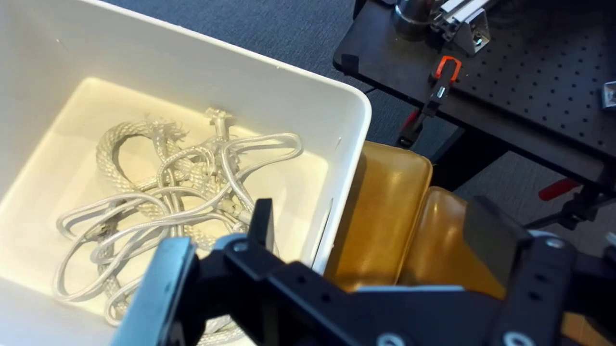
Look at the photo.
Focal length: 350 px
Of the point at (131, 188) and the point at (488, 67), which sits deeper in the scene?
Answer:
The point at (488, 67) is more distant.
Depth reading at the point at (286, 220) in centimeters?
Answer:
44.5 centimetres, roughly.
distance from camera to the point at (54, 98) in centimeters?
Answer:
Roughly 44.4 centimetres from the viewpoint.
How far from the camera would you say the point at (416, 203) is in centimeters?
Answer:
It's about 45.2 centimetres away.
